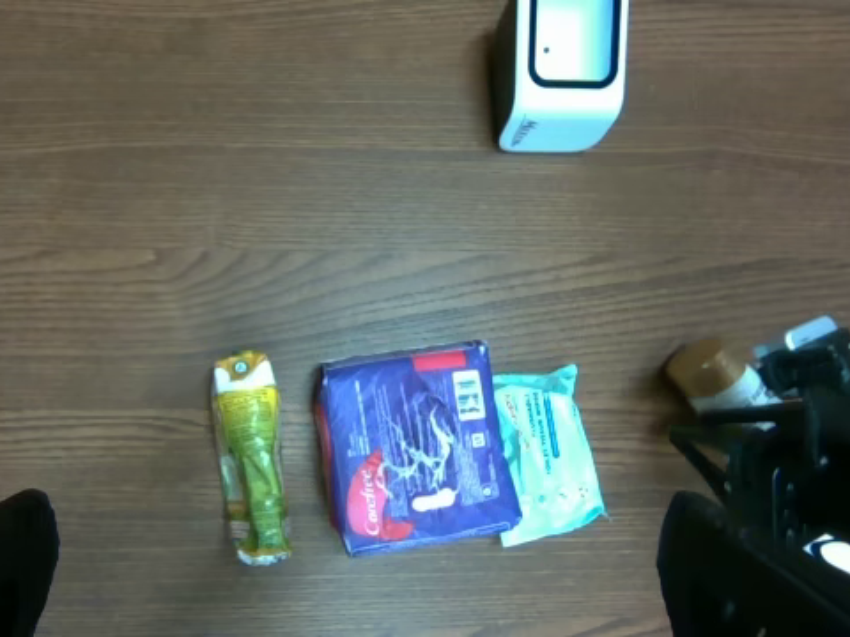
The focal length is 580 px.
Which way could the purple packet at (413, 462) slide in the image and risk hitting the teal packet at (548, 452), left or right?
Right.

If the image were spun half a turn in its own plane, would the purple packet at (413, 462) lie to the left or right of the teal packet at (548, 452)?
Right.

